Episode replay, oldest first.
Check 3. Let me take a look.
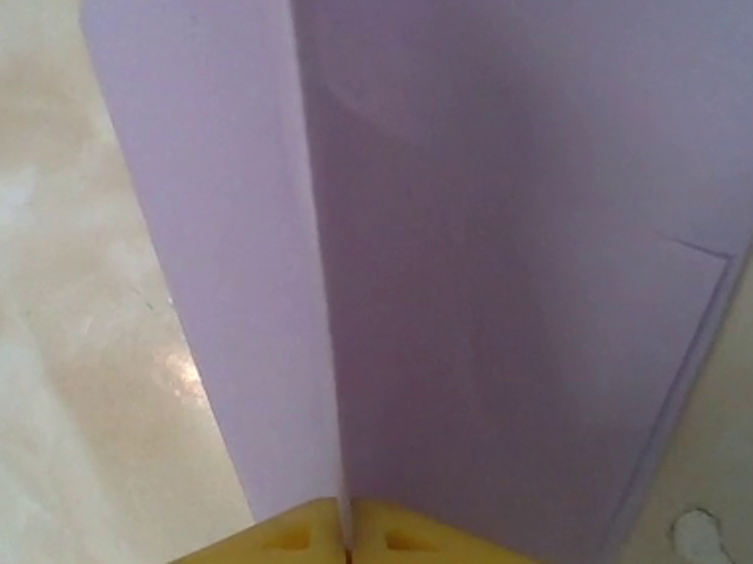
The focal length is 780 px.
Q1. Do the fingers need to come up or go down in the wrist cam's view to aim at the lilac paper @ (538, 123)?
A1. Up

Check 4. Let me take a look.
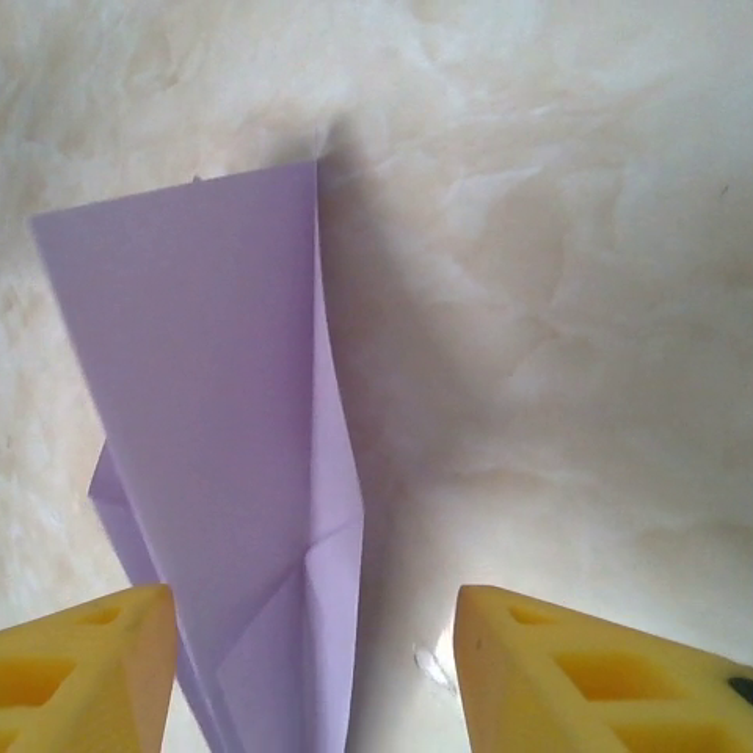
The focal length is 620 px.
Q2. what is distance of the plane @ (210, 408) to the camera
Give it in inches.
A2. 5.5 inches

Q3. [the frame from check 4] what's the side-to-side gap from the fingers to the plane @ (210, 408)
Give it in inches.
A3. 0.9 inches left

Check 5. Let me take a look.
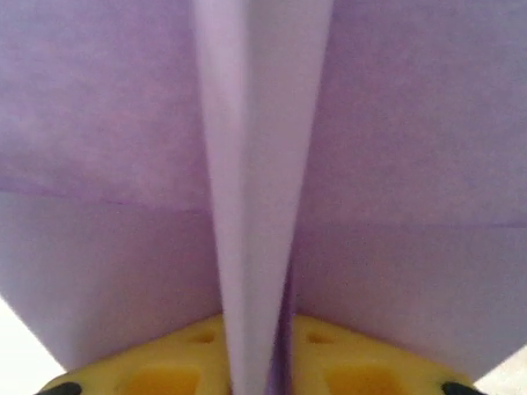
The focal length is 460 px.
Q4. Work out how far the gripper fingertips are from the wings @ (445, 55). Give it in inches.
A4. 2.5 inches

